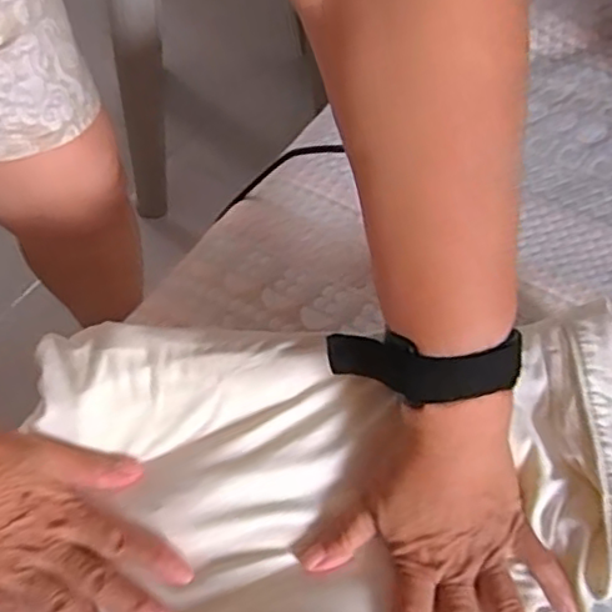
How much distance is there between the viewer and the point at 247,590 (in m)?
0.376

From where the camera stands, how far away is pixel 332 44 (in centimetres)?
27.5

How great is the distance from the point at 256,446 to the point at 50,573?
129 millimetres

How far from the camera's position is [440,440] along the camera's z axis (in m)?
0.339

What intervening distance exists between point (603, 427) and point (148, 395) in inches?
9.84

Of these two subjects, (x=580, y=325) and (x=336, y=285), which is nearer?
(x=580, y=325)

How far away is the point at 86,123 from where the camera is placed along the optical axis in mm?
519

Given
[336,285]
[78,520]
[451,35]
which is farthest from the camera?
[336,285]

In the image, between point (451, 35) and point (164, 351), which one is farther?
point (164, 351)

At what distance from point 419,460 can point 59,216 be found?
1.131ft

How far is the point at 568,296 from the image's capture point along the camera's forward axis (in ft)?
1.581

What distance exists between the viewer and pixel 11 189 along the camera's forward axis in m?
0.527

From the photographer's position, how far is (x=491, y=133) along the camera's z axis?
26.8 cm

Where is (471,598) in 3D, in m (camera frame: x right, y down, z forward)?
(0.086, 0.153, 0.360)

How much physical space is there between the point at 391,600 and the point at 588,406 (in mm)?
147

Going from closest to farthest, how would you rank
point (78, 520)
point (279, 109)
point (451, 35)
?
point (451, 35) → point (78, 520) → point (279, 109)

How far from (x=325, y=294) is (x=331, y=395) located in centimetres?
11.2

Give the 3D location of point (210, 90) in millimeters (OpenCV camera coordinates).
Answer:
(-160, -354, 1219)

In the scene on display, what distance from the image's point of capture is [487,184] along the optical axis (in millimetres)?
282

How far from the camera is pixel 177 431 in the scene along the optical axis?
408 millimetres

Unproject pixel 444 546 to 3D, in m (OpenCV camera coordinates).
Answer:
(0.072, 0.125, 0.361)

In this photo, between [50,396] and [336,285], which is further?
[336,285]

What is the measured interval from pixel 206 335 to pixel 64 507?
12.4 cm
